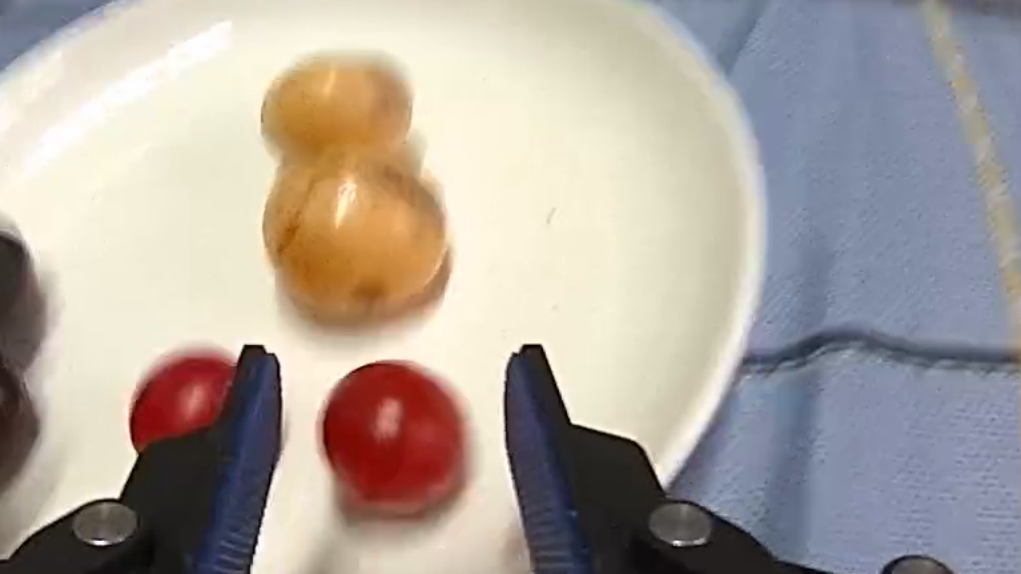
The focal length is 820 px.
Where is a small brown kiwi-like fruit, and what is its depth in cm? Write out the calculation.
Pixel: (332, 100)
Opposite edges: (263, 111), (410, 97)
Apparent size = √((410 - 263)² + (111 - 97)²) = 148 px
Actual size ≈ 4.0 cm
Distance from the camera = focal length · actual size / apparent size = 820 · 4.0 / 148 = 22.2 cm
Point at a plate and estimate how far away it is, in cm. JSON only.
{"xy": [590, 153], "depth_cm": 22.2}
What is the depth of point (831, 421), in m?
0.16
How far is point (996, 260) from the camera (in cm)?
17.7
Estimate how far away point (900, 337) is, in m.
0.17
